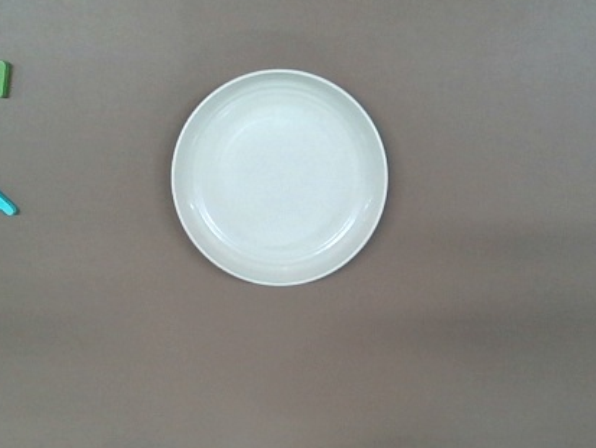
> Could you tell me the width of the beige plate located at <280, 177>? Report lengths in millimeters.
199
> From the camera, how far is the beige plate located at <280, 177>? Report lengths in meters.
0.531
